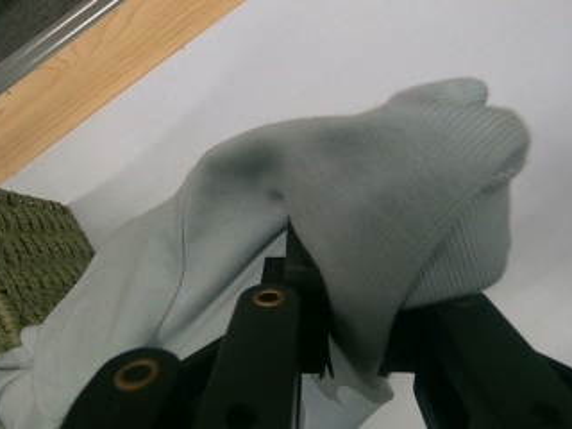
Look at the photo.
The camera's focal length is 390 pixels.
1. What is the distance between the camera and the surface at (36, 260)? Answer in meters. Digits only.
0.278
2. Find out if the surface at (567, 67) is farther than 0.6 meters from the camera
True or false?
False
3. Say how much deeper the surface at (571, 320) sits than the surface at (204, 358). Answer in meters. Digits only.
0.224
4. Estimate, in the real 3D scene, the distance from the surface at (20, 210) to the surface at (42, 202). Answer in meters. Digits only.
0.031
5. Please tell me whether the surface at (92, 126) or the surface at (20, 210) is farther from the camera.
surface at (92, 126)
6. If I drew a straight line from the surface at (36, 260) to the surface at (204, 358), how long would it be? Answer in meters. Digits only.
0.265
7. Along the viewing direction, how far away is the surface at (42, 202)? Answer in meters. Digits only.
0.330
